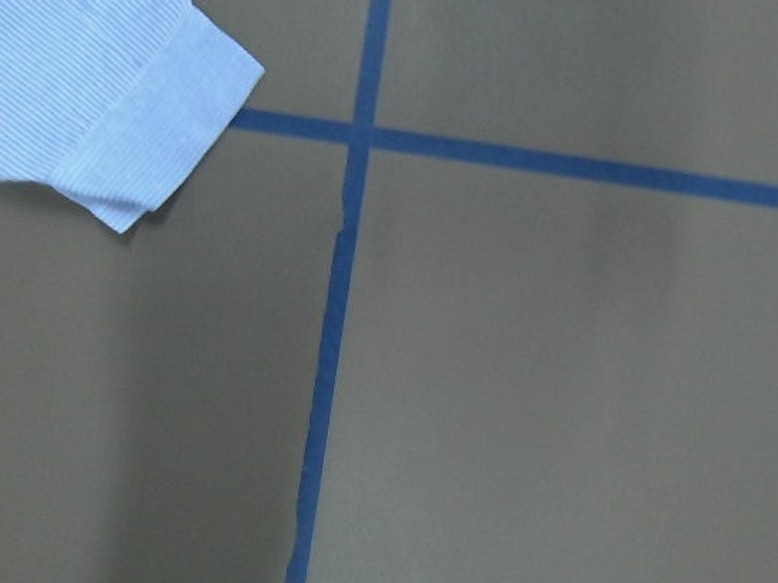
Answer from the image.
- how long the cuff in real life
A rough figure will do.
- approx. 102 mm
- Tell me if the cuff would slide into a 30 mm opening without touching the sides. True or false?
- false
